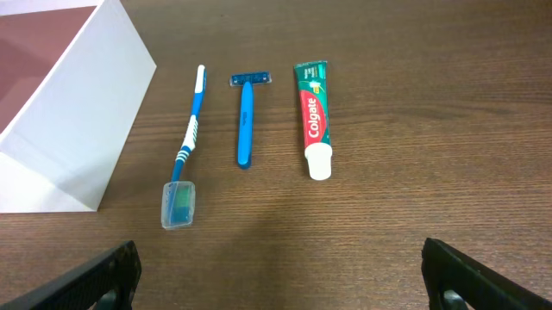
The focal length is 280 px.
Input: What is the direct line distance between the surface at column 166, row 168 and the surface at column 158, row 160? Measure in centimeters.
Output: 1.3 cm
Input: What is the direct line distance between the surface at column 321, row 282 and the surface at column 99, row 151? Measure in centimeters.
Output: 21.7 cm
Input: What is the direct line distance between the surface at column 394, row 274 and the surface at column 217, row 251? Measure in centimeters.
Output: 12.1 cm
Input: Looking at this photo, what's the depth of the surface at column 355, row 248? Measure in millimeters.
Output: 192 mm
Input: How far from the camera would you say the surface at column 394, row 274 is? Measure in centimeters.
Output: 17.9 cm
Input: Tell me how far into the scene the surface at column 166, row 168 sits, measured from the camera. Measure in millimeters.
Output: 252 mm
